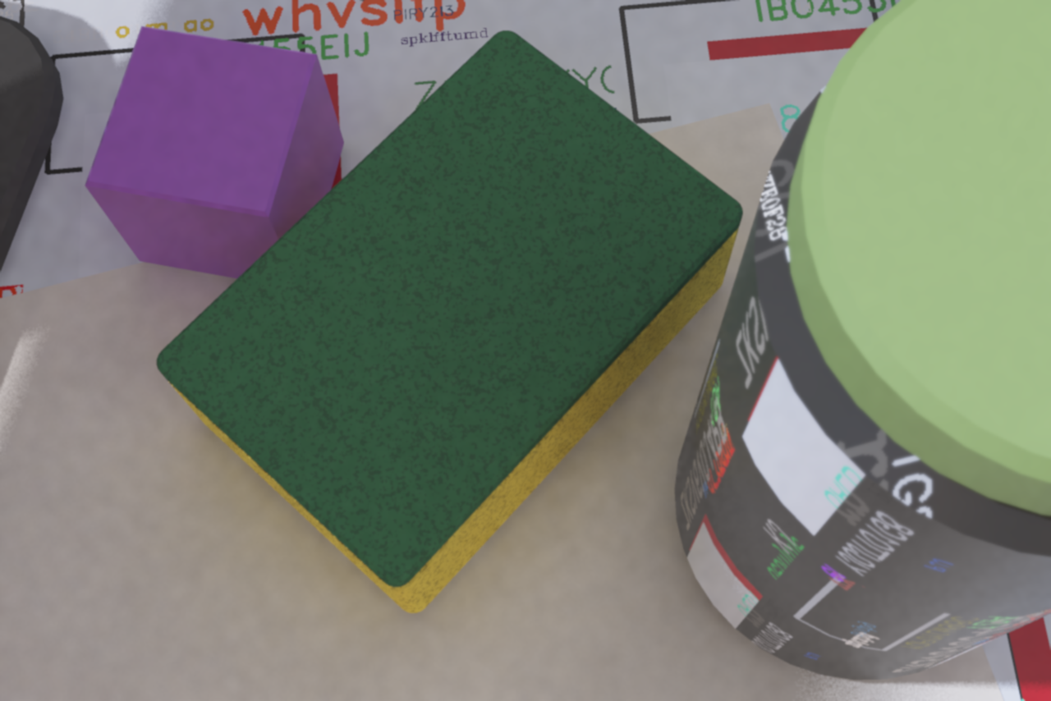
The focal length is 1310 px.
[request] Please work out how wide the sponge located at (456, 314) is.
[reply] approx. 78 millimeters
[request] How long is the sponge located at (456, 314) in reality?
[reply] approx. 111 millimeters
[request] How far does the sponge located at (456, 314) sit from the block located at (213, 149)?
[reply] approx. 66 millimeters
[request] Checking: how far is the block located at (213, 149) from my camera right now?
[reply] approx. 286 millimeters
